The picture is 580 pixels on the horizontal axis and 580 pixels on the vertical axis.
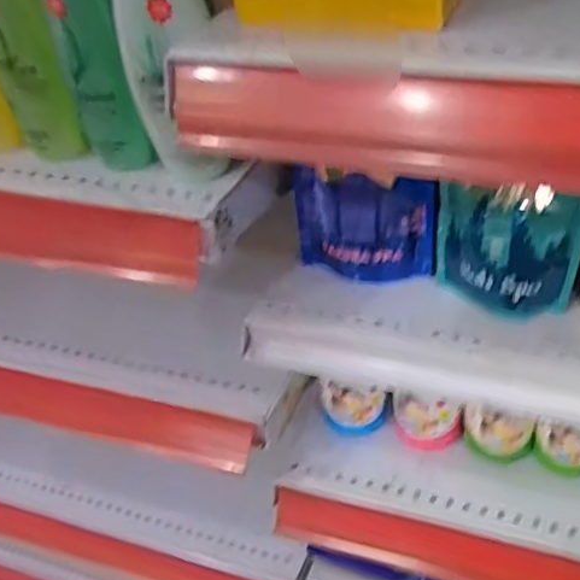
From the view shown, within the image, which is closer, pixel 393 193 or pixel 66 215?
pixel 393 193

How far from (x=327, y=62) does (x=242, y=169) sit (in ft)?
0.281

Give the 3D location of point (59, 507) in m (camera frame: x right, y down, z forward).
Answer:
(-0.417, 0.397, 1.273)

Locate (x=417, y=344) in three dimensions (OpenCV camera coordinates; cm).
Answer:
(7.8, 3.3, 41.6)

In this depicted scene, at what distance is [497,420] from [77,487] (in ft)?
3.153

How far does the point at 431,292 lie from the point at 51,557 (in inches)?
43.77

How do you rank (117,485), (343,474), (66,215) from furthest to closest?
(66,215), (117,485), (343,474)

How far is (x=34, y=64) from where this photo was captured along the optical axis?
42.7cm

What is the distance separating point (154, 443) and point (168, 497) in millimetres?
103

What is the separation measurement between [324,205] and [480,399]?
158 millimetres

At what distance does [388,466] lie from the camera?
525 millimetres

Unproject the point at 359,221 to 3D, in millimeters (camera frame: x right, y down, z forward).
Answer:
(45, -43, 443)

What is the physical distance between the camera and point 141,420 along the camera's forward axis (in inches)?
47.87

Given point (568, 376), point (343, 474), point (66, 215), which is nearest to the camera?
point (568, 376)

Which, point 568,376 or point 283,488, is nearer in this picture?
point 568,376

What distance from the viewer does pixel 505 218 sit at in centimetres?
38.8

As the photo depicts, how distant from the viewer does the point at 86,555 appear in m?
1.289

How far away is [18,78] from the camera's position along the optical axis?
43.3 cm

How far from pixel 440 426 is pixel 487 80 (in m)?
0.258

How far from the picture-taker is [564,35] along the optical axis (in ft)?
1.228

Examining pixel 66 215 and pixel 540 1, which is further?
pixel 66 215

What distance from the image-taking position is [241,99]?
0.369 meters

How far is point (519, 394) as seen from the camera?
39.5 centimetres
